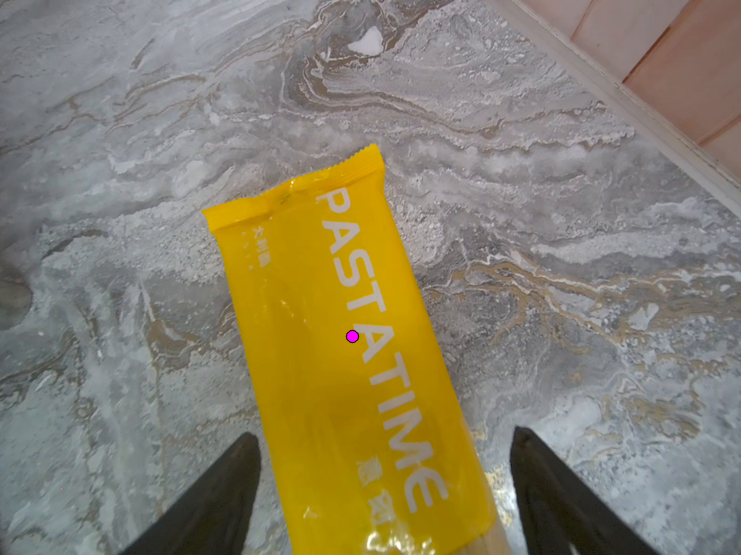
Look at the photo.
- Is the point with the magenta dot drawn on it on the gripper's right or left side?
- Left.
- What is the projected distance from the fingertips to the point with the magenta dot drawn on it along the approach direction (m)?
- 0.045 m.
